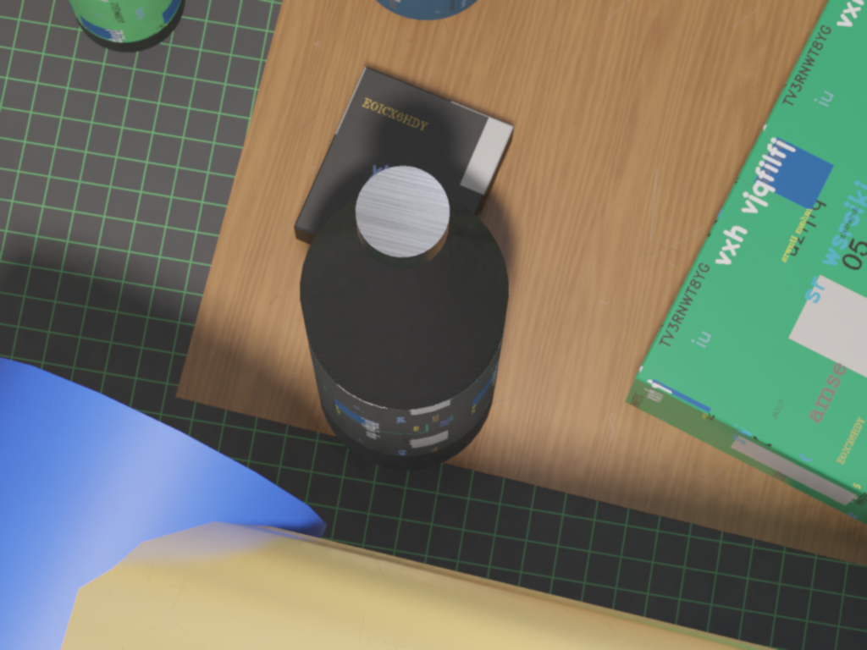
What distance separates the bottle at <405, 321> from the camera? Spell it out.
Ninety-three centimetres.
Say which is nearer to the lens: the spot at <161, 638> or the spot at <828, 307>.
The spot at <161, 638>.
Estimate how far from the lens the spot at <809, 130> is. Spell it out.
One hundred twelve centimetres.
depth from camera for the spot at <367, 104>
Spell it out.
One hundred fifteen centimetres.
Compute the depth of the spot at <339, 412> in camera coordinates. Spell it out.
One hundred seven centimetres.
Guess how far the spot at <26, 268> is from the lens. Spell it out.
One hundred sixteen centimetres.
